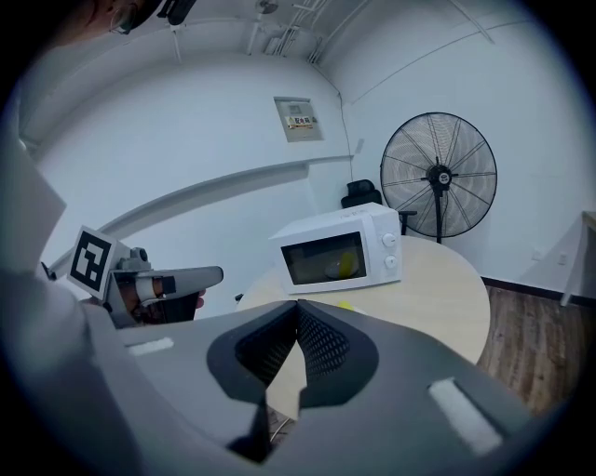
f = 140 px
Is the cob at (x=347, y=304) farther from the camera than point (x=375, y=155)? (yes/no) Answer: No.
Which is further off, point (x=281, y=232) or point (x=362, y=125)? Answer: point (x=362, y=125)
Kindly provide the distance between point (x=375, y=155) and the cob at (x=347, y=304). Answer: Close to 1633 mm.
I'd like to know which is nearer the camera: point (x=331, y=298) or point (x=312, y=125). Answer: point (x=331, y=298)
